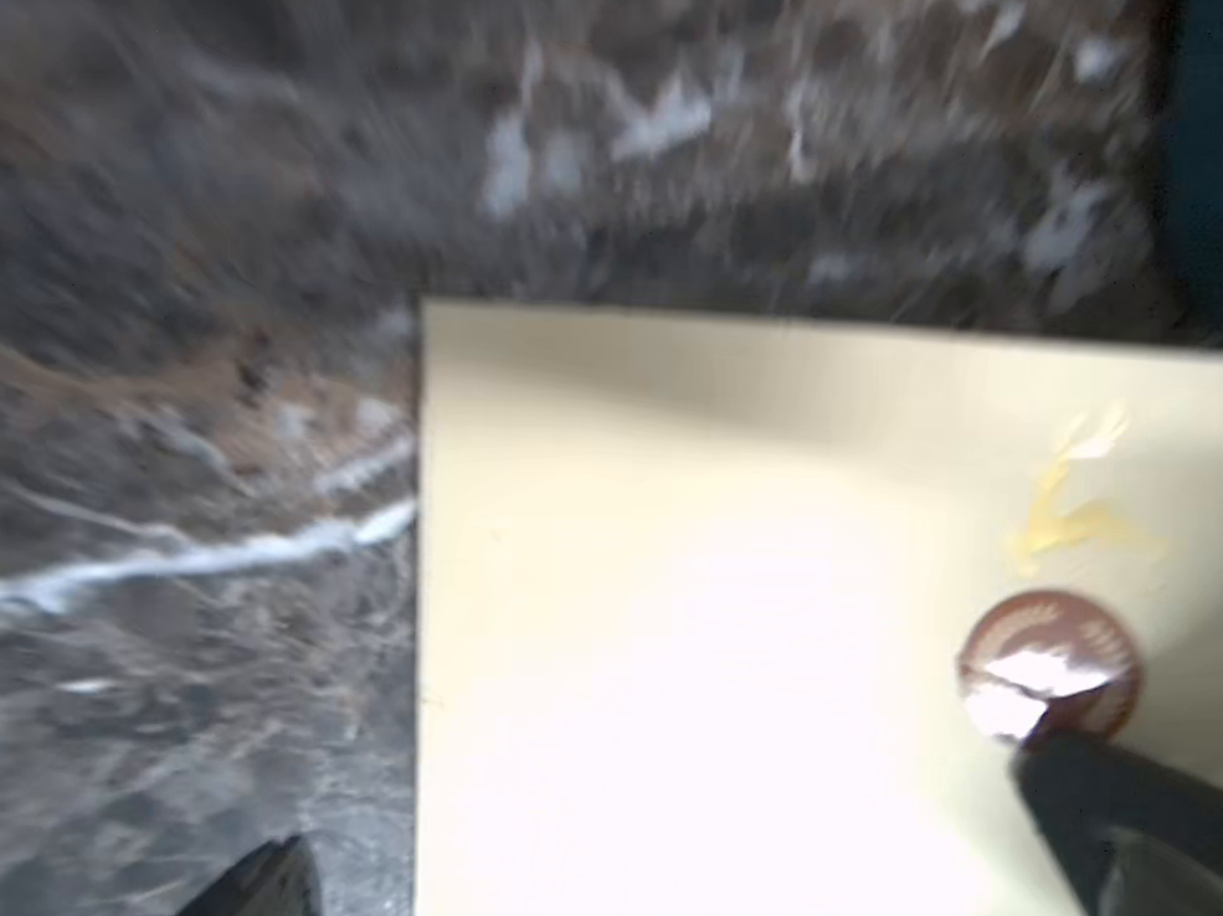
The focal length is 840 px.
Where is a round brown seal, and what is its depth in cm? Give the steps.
Pixel: (1047, 658)
Opposite edges: (958, 669), (1140, 660)
Apparent size = sqrt((1140 - 958)**2 + (669 - 660)**2) = 182 px
Real size ~ 3.0 cm
Depth = focal length * real size / apparent size = 840 * 3.0 / 182 = 13.8 cm
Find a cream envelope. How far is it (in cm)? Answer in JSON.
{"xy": [731, 513], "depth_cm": 15.3}
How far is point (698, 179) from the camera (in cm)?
15.3
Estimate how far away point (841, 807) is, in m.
0.162
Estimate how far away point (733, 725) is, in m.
0.159
